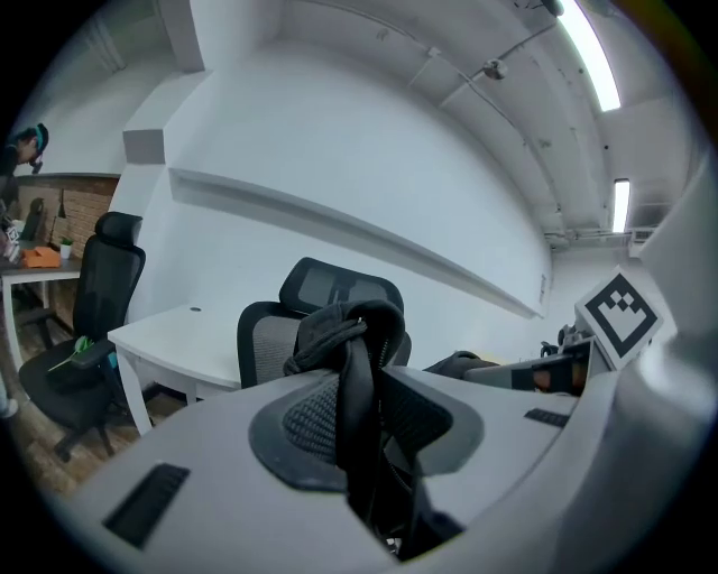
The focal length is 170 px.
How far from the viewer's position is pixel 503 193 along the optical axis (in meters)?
1.473

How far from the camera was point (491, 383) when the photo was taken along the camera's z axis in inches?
4.42

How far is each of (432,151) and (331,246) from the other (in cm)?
110.0

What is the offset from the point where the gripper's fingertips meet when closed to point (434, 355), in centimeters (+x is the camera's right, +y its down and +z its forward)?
(66.3, 56.7, 125.0)

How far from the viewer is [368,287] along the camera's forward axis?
51.8cm

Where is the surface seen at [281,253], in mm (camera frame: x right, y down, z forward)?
(-429, -177, 879)

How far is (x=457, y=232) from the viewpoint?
117.8 centimetres

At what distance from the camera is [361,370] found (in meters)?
0.098

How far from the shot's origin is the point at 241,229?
0.790 meters

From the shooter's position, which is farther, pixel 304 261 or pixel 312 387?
pixel 304 261

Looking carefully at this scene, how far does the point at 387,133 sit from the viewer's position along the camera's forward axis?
2.987ft

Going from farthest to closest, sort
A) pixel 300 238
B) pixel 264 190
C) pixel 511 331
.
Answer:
pixel 511 331
pixel 300 238
pixel 264 190

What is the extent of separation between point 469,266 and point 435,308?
1.507 ft

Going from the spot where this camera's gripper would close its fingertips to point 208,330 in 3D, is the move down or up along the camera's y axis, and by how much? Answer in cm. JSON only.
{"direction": "down", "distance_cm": 18.5}

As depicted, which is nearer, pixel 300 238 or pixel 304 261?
pixel 304 261

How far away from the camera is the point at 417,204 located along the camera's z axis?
1.024m

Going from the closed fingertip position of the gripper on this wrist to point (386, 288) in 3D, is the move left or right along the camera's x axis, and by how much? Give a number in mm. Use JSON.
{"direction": "right", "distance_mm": 77}

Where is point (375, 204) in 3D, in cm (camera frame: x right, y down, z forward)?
(9.5, -47.0, 91.6)

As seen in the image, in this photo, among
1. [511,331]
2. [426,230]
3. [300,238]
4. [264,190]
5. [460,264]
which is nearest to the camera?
[264,190]

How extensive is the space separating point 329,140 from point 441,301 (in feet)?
4.606

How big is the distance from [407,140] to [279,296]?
133.9cm

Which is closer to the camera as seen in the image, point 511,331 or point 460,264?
point 460,264

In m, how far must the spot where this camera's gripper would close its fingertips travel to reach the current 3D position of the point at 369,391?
0.019

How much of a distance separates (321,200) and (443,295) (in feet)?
3.865

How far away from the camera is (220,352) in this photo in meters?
0.455

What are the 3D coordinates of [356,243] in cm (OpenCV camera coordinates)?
(-1.6, -26.3, 103.5)

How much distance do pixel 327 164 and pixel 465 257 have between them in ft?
3.933
